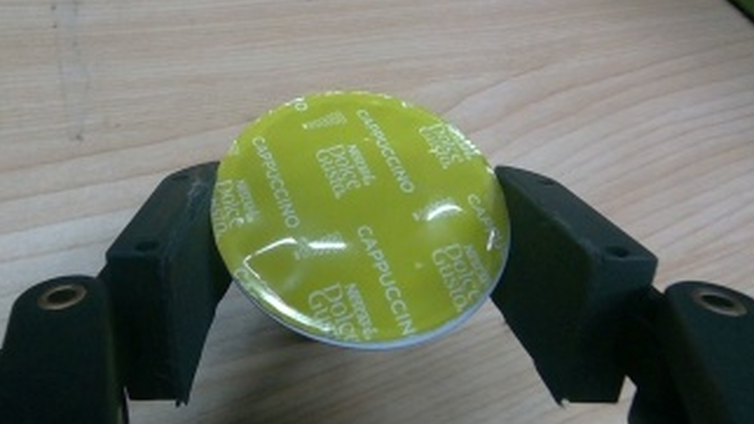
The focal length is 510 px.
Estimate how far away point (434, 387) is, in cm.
13.1
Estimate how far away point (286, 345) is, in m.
0.133
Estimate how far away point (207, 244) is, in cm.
8.9
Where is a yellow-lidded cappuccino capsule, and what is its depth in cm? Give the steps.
Position in the image: (361, 216)
Edges: (218, 172), (502, 267)
Size in the image = √((502 - 218)² + (267 - 172)²) = 299 px
Real size ≈ 5.4 cm
Depth = focal length · real size / size in the image = 510 · 5.4 / 299 = 9.2 cm
